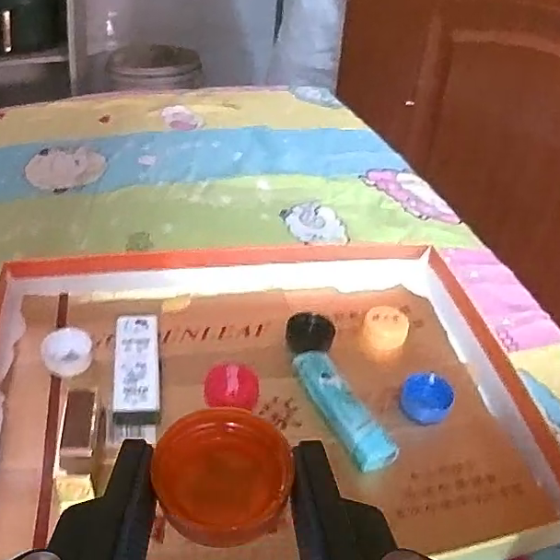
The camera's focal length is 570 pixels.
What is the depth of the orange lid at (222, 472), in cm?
12.4
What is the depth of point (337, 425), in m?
0.291
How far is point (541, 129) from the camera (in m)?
0.562
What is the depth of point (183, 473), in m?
0.116
